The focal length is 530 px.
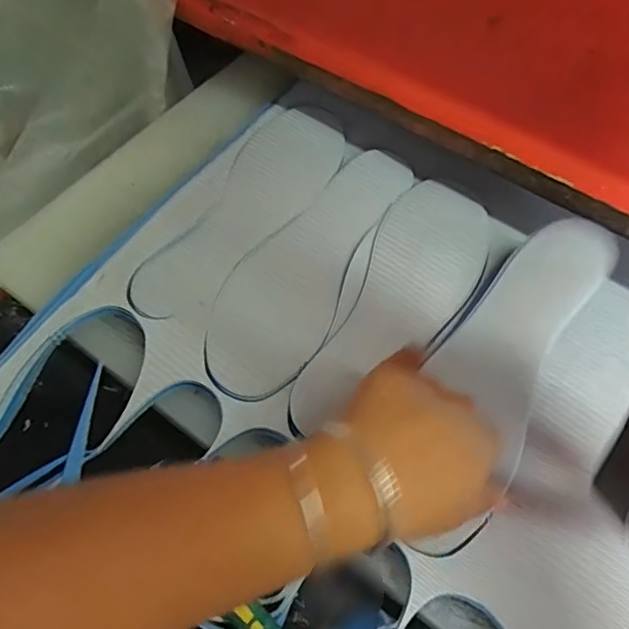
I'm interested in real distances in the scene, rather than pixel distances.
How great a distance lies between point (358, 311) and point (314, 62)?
0.24 m

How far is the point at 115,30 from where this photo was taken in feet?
1.69

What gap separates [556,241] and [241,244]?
0.25m

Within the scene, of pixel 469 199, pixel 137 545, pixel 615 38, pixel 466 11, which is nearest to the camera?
pixel 137 545

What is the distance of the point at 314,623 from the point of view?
0.36 meters

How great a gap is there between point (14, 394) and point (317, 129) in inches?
14.03

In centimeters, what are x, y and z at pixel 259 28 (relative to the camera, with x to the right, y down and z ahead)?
(-5.1, -26.7, 49.7)

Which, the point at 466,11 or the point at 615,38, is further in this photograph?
the point at 466,11

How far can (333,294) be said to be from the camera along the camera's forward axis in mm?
433

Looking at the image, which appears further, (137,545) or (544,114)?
(544,114)

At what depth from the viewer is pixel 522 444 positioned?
37.1 cm

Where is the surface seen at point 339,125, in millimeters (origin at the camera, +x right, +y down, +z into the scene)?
(25, -187, 525)

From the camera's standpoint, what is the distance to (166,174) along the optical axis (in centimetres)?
54.8

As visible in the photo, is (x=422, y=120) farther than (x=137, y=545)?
Yes

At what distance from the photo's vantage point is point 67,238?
50.0 centimetres

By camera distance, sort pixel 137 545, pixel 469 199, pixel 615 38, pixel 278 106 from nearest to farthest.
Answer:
pixel 137 545, pixel 615 38, pixel 469 199, pixel 278 106

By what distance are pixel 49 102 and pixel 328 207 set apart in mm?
346

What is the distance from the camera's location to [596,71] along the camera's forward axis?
1.151ft

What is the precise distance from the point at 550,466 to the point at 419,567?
11.6 cm

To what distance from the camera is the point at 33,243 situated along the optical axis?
1.582 feet

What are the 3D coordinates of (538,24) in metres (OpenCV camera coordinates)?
(0.151, -0.195, 0.358)

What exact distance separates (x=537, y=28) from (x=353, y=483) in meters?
0.32

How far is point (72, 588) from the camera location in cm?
20.9
